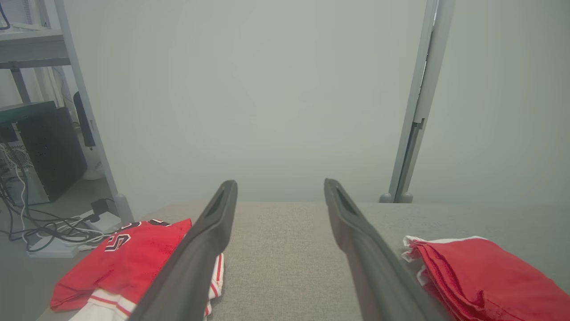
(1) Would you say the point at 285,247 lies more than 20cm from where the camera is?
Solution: yes
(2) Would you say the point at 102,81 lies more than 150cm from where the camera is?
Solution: no
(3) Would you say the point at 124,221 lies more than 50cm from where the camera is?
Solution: yes
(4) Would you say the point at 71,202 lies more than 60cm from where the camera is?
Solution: yes
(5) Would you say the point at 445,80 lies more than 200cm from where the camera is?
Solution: no
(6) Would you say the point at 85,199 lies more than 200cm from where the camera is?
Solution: no
